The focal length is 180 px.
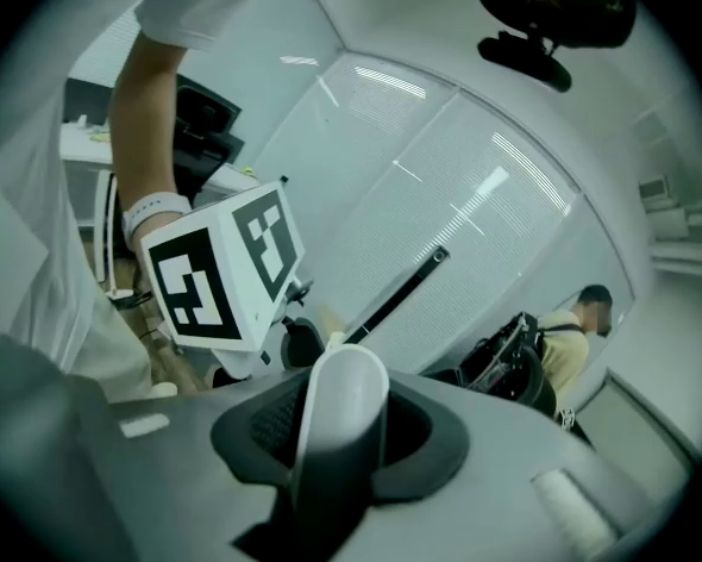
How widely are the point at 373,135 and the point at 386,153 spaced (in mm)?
188

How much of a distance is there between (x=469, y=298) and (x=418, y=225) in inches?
23.15

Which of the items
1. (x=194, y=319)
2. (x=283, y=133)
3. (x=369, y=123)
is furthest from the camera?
(x=283, y=133)

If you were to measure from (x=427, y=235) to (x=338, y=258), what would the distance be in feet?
2.133

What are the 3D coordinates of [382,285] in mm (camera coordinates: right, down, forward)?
(223, 30, 1259)

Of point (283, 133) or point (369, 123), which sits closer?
point (369, 123)

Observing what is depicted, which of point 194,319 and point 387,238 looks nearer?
point 194,319

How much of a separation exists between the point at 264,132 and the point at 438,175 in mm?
1502

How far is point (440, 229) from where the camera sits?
1084 millimetres

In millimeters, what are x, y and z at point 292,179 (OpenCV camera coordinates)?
(-490, -863, 1347)

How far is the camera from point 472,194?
0.982 m

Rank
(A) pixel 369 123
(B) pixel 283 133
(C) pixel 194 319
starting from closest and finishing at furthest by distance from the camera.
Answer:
(C) pixel 194 319, (A) pixel 369 123, (B) pixel 283 133

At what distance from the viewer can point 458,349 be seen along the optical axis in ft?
3.732

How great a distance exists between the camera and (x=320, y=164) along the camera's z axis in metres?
1.257

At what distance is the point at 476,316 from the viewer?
1.076 meters

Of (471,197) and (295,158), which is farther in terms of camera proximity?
(295,158)

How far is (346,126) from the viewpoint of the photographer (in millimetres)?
1148

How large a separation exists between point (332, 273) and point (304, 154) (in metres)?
1.037

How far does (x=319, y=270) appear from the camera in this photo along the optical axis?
4.578 ft

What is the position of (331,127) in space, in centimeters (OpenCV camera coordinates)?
(-14.3, -123.7, 118.2)

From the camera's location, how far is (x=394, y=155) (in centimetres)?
109.6

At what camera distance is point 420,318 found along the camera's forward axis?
3.917 ft

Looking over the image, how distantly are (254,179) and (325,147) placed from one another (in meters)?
0.691
